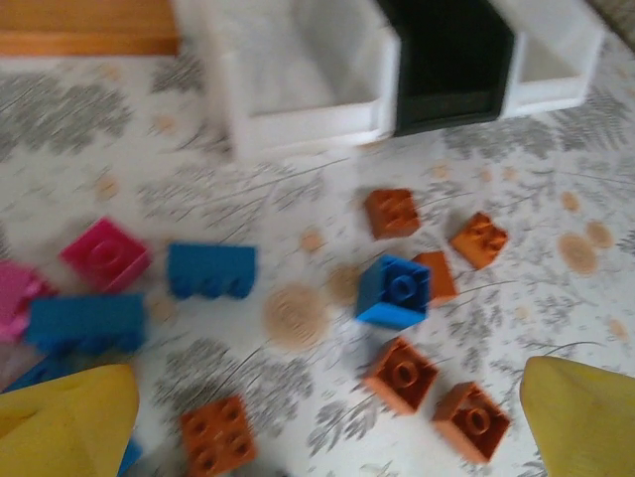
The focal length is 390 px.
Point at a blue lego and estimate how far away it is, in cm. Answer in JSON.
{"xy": [393, 297], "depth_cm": 22.6}
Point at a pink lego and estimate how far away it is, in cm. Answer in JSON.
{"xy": [104, 255], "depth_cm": 20.4}
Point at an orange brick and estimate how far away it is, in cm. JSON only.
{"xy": [219, 442], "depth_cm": 18.3}
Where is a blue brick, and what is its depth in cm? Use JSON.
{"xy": [91, 325], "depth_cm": 17.9}
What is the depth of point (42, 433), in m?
0.065
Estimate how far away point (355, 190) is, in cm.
29.6
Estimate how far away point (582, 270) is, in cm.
32.8
